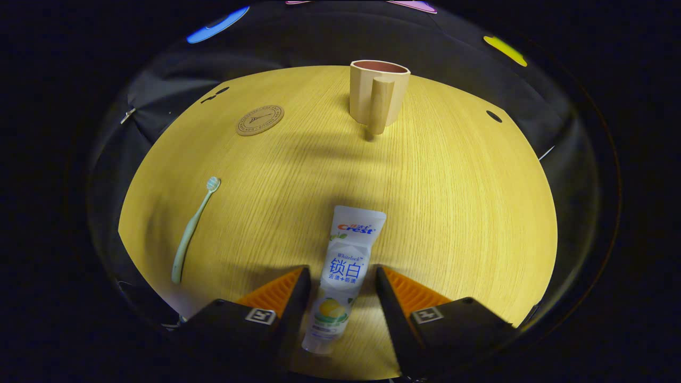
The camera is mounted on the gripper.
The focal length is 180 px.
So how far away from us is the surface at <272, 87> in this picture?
315 millimetres.

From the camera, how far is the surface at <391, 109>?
198 millimetres.

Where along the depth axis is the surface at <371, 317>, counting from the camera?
118 millimetres.

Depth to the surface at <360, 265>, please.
123 millimetres.

